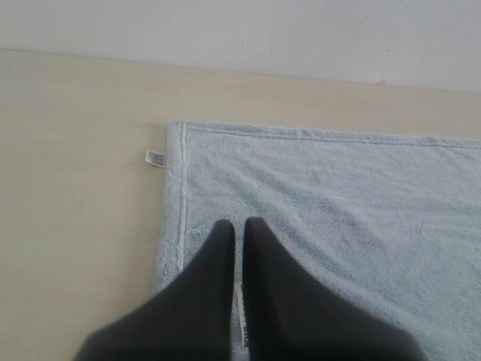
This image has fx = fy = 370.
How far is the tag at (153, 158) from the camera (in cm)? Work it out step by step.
Actual size ≈ 2.2 cm
Endpoints: (146, 157), (165, 160)
Size in pixels = √((165 − 146)² + (160 − 157)²) = 19 px
Depth = focal length × actual size / size in pixels = 370 × 2.2 / 19 = 42.8 cm
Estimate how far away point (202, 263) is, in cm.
8.7
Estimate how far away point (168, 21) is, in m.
0.60
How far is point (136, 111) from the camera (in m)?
0.50
